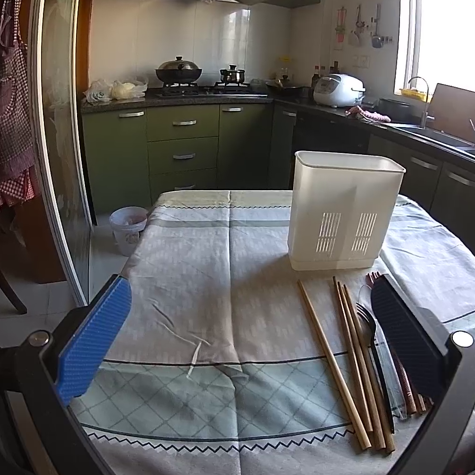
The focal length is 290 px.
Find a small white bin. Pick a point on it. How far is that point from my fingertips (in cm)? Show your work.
Where the fingertips would meet: at (249, 273), depth ≈ 13.1 cm
Small white bin: at (343, 196), depth ≈ 34.5 cm
Ahead = object depth - fingertip depth = 34.5 - 13.1 = 21.4 cm
Right of the fingertips ≈ 11.4 cm
Down from the fingertips ≈ -3.7 cm
Total distance = √(ahead² + right² + down²) = √(21.4² + 11.4² + (-3.7)²) = 24.5 cm
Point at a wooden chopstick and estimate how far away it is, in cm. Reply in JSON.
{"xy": [359, 428], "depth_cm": 18.0}
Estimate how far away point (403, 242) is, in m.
0.469
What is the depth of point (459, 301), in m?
0.323
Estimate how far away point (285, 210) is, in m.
0.565
